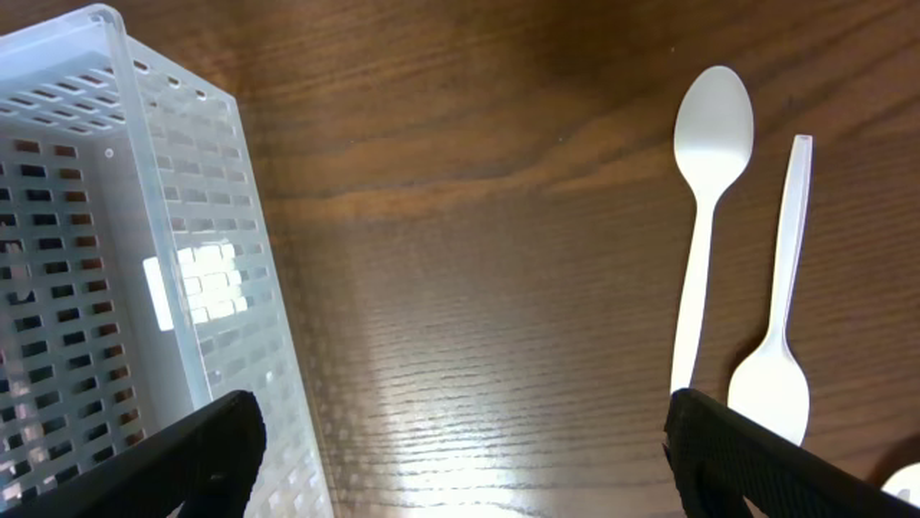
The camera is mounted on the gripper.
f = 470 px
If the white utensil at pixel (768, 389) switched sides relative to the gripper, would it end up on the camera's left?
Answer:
yes
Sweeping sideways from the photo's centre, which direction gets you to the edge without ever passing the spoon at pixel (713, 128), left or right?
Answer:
left
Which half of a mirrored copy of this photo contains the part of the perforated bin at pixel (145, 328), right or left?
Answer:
right
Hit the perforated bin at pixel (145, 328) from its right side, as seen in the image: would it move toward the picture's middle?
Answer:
no
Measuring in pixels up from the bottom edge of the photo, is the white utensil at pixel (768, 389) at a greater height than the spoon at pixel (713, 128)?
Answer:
no
